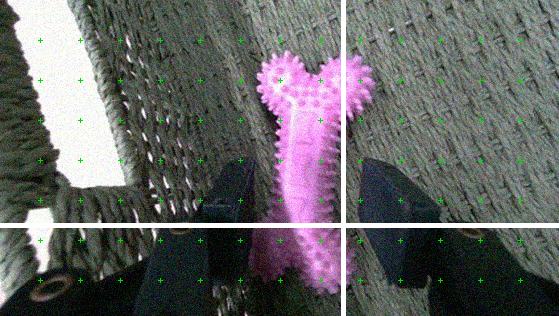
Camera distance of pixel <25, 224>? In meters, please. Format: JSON {"result_m": 0.066}
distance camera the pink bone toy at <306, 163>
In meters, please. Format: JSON {"result_m": 0.137}
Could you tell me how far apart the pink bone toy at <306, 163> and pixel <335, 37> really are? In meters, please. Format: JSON {"result_m": 0.078}
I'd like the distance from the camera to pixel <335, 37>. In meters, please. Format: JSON {"result_m": 0.163}
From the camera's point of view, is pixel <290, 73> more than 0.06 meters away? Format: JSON {"result": true}
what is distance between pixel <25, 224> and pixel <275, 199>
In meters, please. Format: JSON {"result_m": 0.095}
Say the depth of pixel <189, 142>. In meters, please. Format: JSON {"result_m": 0.165}
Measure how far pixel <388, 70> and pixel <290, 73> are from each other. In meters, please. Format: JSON {"result_m": 0.058}
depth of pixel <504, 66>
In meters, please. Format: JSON {"result_m": 0.146}
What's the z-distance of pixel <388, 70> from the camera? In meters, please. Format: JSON {"result_m": 0.157}
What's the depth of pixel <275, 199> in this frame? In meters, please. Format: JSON {"result_m": 0.142}
